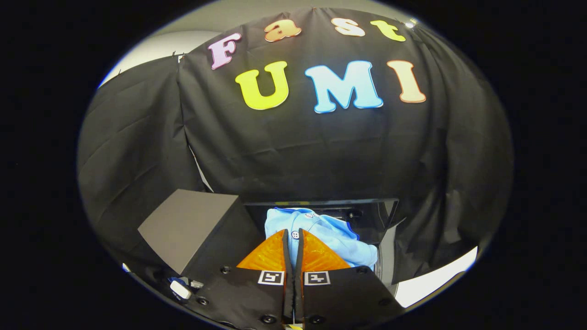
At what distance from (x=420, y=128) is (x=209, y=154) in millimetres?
1339

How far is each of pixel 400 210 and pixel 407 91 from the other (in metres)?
0.943

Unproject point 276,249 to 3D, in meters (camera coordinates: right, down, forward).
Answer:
(-0.016, 0.067, 0.098)

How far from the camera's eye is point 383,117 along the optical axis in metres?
0.642

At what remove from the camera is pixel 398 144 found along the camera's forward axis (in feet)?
2.263

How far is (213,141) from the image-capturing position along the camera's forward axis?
0.877 meters

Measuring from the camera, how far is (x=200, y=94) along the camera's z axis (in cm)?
73.0

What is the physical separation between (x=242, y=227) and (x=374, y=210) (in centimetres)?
36.4

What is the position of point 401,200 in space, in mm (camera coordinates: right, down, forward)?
(747, 243, 876)

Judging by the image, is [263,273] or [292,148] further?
[292,148]

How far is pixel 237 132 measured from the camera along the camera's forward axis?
2.825ft

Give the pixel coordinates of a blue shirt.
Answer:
[321,233]

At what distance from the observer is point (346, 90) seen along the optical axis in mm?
626

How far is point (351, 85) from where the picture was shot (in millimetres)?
600

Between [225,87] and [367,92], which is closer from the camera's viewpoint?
[367,92]

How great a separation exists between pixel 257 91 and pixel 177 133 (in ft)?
2.155

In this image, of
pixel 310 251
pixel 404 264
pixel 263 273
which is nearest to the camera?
pixel 263 273

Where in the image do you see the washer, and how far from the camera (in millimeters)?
[367, 215], 319 millimeters

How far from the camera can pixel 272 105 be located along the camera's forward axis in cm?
77.2
